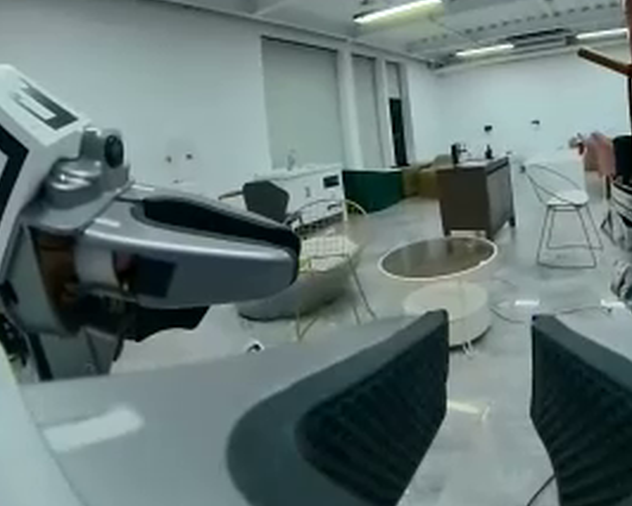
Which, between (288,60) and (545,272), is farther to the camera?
(288,60)

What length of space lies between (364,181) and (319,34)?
7.326 ft

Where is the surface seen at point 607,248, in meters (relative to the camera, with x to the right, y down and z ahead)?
(2.131, 0.098, 2.156)

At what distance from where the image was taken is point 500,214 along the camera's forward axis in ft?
9.307

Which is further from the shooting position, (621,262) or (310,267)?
(310,267)

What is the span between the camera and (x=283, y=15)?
4101mm

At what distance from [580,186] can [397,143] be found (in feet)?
9.483

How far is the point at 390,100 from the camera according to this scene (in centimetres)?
512.3

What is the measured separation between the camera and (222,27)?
3.874 m

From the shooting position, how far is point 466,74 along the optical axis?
466.7cm

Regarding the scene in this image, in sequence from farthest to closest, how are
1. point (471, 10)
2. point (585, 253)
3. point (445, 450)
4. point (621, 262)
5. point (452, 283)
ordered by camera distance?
point (471, 10), point (585, 253), point (452, 283), point (445, 450), point (621, 262)

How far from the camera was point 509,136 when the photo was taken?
180.18 inches

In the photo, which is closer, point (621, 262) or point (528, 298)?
point (621, 262)

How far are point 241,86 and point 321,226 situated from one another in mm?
1929

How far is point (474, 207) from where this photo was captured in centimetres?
272.4

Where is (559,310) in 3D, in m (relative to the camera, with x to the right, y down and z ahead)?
(1.275, 0.396, 1.718)

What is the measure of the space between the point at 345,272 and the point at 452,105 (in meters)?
3.902

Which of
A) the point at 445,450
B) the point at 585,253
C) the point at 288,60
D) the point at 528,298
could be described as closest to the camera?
the point at 445,450

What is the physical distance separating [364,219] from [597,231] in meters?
2.962

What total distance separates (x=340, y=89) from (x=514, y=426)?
16.450 feet

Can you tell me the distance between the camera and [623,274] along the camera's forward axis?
393 mm

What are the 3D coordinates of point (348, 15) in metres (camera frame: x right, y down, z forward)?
(0.202, -3.150, 4.309)

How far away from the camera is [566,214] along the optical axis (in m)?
3.144
